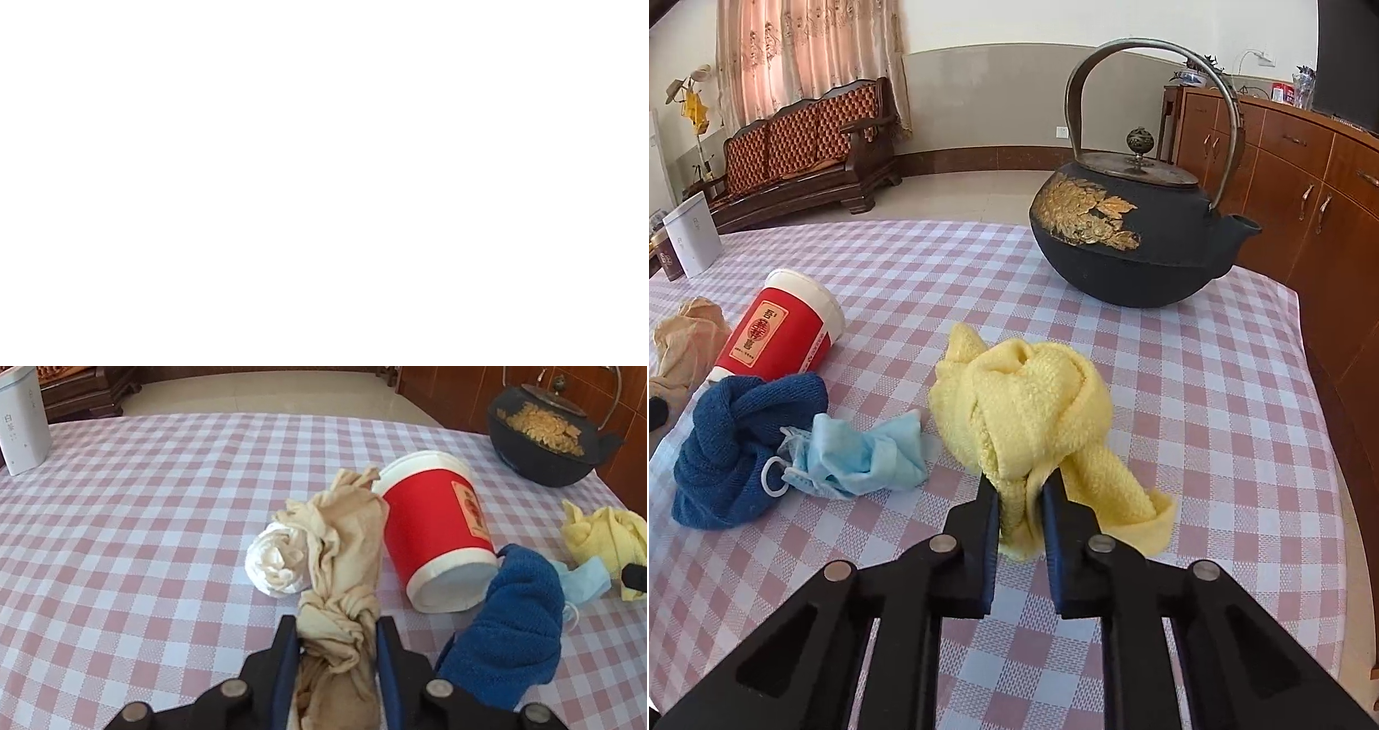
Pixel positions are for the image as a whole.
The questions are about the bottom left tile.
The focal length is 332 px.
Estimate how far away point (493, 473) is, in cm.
32.7
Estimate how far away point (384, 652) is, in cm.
9.4
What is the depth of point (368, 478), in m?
0.139
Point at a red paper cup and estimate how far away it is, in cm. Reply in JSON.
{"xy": [435, 529], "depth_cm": 16.4}
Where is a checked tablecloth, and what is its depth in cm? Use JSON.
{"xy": [101, 552], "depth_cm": 19.2}
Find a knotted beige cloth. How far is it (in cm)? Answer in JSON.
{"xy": [344, 572], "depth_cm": 11.8}
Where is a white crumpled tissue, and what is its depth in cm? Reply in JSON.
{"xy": [275, 563], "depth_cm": 15.8}
